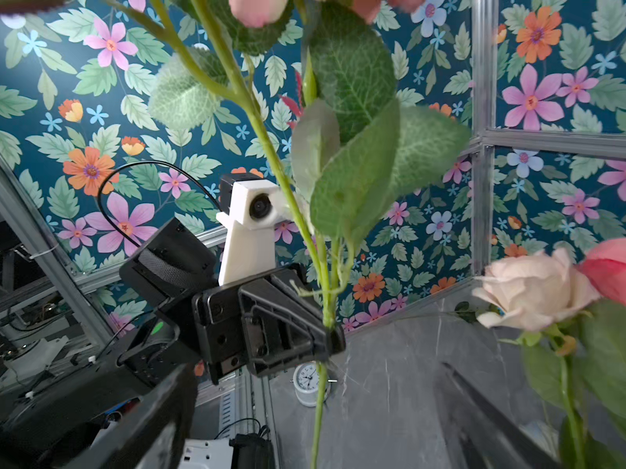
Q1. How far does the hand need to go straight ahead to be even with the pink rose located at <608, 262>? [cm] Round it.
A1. The pink rose located at <608, 262>: 10 centimeters.

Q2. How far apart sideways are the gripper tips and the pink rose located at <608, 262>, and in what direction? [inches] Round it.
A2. 9 inches to the right to line up with the pink rose located at <608, 262>.

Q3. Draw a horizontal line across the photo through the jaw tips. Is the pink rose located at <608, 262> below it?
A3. No.

